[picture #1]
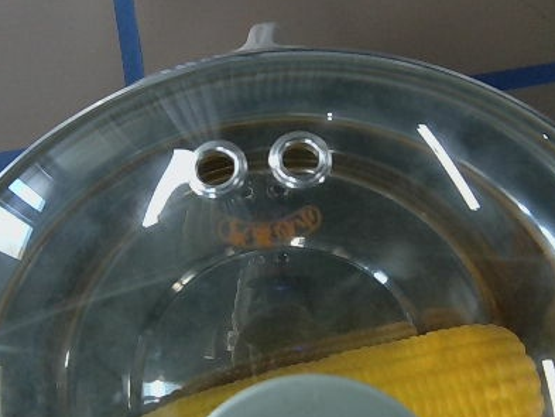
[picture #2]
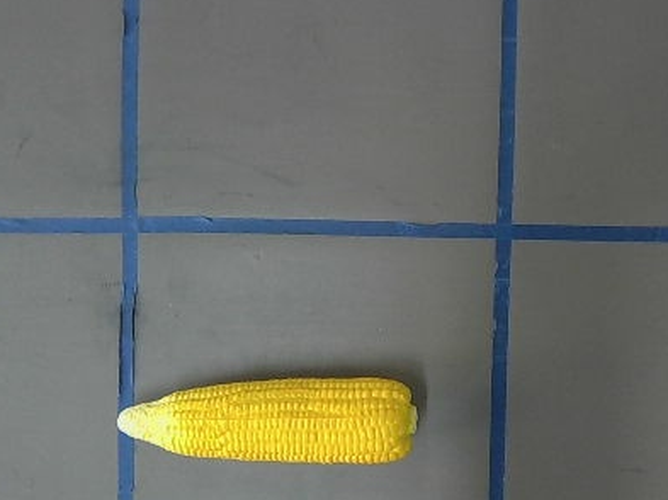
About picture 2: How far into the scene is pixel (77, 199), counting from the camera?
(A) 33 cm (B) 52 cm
(B) 52 cm
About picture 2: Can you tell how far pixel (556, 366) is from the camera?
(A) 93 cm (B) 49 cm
(B) 49 cm
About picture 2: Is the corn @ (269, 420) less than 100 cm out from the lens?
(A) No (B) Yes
(B) Yes
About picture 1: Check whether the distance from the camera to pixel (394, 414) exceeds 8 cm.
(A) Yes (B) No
(A) Yes
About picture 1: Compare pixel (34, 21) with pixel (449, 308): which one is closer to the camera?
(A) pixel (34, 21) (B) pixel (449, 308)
(B) pixel (449, 308)
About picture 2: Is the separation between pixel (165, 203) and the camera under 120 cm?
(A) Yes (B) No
(A) Yes
